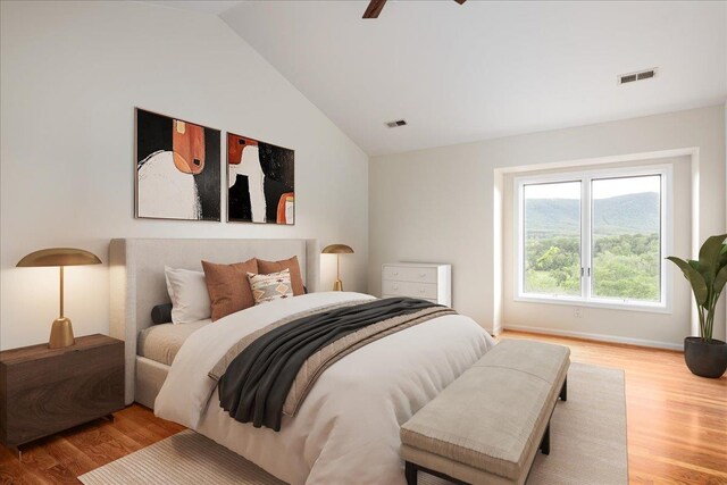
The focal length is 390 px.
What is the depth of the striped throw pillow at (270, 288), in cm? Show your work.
Opposite edges: (250, 289), (291, 282)
True size ≈ 34.6 cm
Size in the image = √((291 - 250)² + (289 - 282)²) = 42 px
Distance from the camera = focal length · true size / size in the image = 390 · 34.6 / 42 = 321.3 cm
